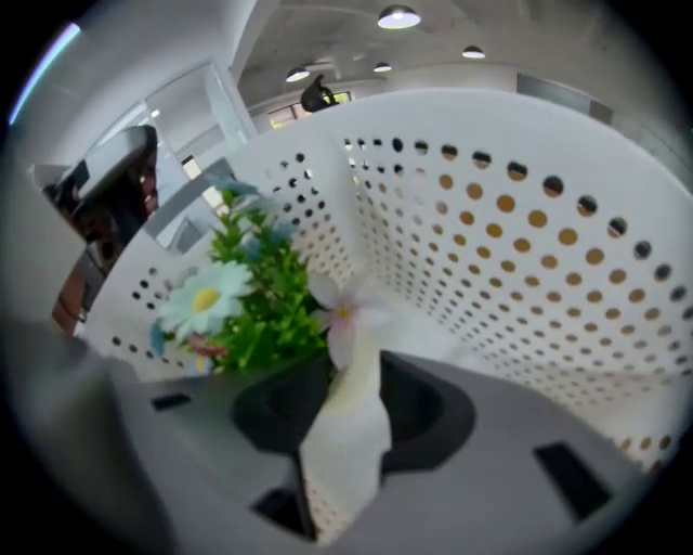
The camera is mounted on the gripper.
(1) Checking: how far is the spot at pixel column 298, row 147 from my camera right now?
1: 0.237m
2: 0.057m
3: 0.028m
4: 0.117m
Solution: 4: 0.117m
(2) Compute the norm of the vector from the spot at pixel column 277, row 153 to the spot at pixel column 298, row 147. In metres, please.
Solution: 0.018m
(3) What's the z-distance of the spot at pixel column 277, row 153 from the camera?
1: 0.459m
2: 0.111m
3: 0.178m
4: 0.286m
Solution: 2: 0.111m
